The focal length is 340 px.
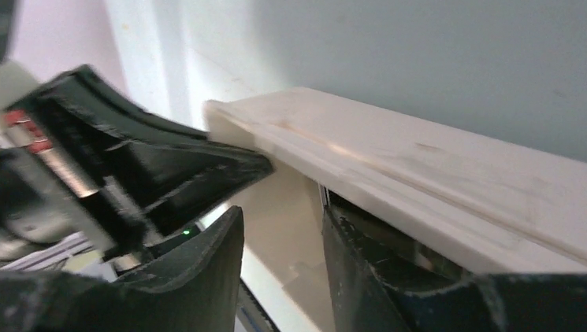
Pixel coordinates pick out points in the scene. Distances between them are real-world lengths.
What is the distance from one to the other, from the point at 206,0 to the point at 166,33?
116mm

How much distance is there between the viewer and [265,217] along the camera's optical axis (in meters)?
0.23

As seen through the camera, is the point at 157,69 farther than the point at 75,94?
Yes

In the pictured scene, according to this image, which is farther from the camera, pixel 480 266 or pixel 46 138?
pixel 46 138

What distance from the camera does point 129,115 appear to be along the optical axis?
0.613 ft

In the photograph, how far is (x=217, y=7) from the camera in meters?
0.25

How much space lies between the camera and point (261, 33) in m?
0.22

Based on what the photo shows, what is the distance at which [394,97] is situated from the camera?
6.25 inches

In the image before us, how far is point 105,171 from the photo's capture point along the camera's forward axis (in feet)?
0.56

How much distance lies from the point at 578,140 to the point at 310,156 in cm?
8.5

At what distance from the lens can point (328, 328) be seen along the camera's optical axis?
6.70 inches

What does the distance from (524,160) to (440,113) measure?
46 millimetres

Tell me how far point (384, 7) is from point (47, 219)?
19.7cm

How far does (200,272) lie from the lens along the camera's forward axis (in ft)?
0.25

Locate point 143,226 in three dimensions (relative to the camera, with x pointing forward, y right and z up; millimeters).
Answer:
(189, -85, -34)

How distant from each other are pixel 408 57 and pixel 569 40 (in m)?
0.06

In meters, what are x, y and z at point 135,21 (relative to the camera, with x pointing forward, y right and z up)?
(0.429, -0.204, 0.185)

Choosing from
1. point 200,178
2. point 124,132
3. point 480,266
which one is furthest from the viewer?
point 200,178

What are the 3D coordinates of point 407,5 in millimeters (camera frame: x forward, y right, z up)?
(138, 46, 64)

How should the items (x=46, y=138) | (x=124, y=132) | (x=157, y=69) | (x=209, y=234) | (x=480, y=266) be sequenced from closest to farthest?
(x=480, y=266)
(x=209, y=234)
(x=46, y=138)
(x=124, y=132)
(x=157, y=69)

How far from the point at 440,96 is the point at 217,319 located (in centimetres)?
11.9

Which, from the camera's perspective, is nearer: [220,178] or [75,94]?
[75,94]

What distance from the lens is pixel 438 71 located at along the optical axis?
0.451 feet
